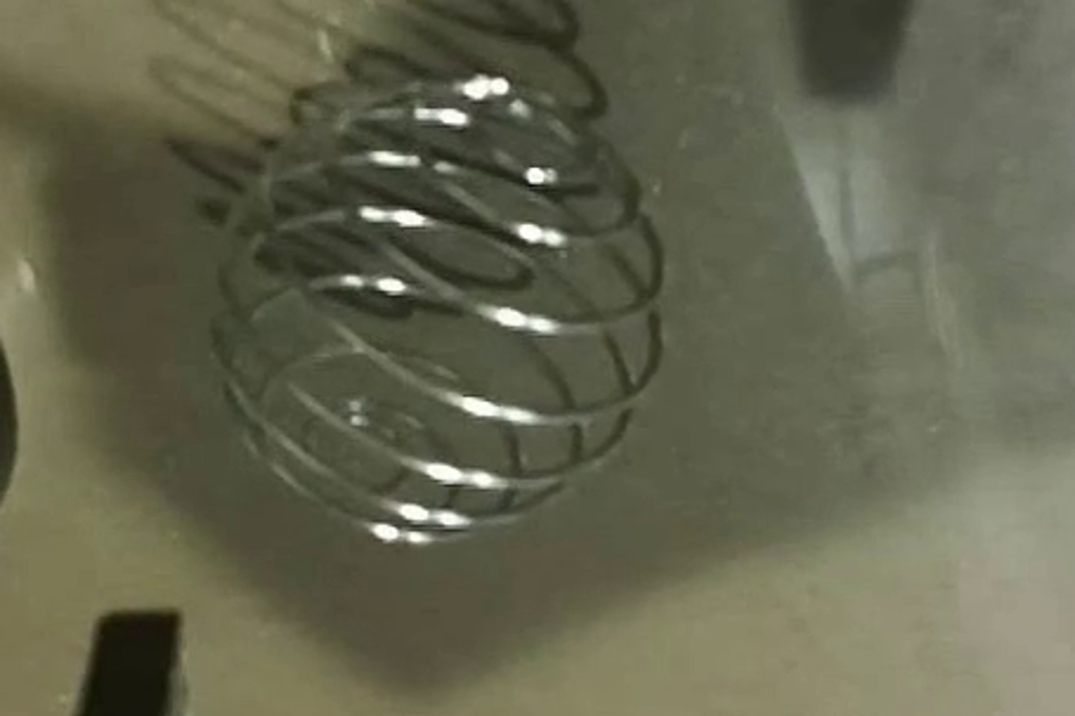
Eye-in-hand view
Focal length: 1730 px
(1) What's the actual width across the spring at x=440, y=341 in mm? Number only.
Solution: 64
